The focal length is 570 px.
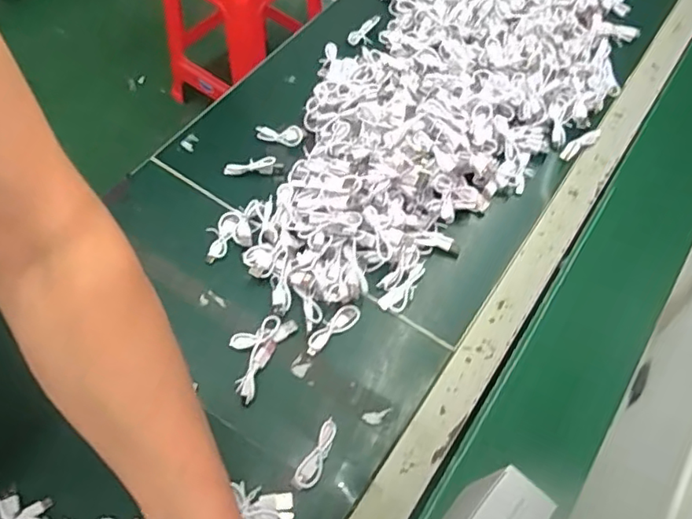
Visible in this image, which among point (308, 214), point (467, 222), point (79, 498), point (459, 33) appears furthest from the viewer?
point (459, 33)

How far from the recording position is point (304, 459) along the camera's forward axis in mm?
482

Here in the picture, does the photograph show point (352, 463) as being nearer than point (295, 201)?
Yes

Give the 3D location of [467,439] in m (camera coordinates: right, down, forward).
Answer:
(0.110, 0.164, 0.520)

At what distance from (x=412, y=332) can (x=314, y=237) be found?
13.5cm

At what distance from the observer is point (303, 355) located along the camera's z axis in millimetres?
539

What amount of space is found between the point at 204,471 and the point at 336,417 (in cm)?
21.1

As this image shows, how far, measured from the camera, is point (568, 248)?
624mm

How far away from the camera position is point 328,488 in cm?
47.3

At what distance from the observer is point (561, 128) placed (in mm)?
693

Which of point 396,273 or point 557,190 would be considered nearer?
point 396,273

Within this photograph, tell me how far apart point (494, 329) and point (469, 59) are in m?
0.344

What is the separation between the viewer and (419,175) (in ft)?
1.913

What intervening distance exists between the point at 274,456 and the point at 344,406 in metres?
0.074

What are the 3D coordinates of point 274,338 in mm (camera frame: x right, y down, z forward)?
(-68, 75, 541)

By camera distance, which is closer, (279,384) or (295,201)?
(279,384)

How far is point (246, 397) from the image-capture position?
509 millimetres

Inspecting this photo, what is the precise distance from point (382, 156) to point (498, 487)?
33.6 cm

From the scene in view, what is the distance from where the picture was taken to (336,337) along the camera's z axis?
55.2 cm

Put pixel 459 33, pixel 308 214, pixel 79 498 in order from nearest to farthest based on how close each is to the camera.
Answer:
1. pixel 79 498
2. pixel 308 214
3. pixel 459 33

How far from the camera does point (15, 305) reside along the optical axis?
1.027 ft

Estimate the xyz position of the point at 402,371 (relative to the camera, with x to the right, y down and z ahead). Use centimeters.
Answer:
(5.3, 10.5, 53.7)

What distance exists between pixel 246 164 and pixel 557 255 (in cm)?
35.7
